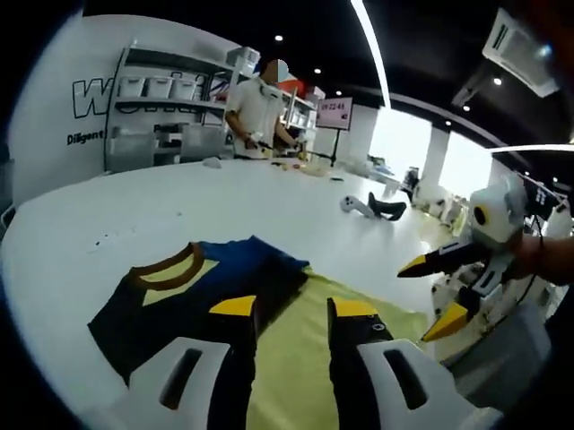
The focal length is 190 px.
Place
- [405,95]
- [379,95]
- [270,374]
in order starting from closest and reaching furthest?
[270,374] → [405,95] → [379,95]

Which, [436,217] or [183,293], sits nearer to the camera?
[183,293]

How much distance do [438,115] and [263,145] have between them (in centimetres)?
549.5

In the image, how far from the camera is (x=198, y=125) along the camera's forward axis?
6.085ft

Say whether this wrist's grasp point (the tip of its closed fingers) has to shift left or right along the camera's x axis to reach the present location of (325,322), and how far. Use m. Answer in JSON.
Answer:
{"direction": "right", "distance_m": 0.048}

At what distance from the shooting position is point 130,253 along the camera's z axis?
0.803 feet

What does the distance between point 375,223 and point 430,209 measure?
5108 mm

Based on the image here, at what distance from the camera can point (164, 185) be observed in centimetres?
56.3

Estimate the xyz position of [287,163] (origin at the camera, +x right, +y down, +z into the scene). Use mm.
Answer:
(-34, -400, 1454)

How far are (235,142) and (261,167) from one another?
0.398 meters

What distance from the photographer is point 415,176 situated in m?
4.392

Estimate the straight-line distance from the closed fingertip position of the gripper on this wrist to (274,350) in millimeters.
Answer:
119

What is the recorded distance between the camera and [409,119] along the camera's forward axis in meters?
4.235

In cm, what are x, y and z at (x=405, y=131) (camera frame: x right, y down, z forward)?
(329.0, -240.6, 439.5)

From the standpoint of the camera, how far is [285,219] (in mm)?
517

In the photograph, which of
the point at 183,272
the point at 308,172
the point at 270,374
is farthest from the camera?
the point at 308,172

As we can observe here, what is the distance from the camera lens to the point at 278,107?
1.372m

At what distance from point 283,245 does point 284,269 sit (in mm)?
99

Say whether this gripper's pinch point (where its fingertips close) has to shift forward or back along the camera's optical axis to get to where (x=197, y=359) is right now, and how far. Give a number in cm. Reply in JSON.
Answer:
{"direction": "back", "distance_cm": 7.8}

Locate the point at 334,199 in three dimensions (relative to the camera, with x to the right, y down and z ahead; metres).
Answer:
(0.181, -0.065, 0.800)

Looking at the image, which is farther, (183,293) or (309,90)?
(309,90)

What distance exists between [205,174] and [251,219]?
0.464 m

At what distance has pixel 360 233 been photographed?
52.7cm

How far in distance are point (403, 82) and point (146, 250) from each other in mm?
5074

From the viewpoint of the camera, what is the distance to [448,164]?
3.864 meters

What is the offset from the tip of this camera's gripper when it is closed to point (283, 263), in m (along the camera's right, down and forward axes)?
(-0.010, 0.030, 0.181)

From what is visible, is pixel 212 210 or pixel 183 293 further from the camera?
pixel 212 210
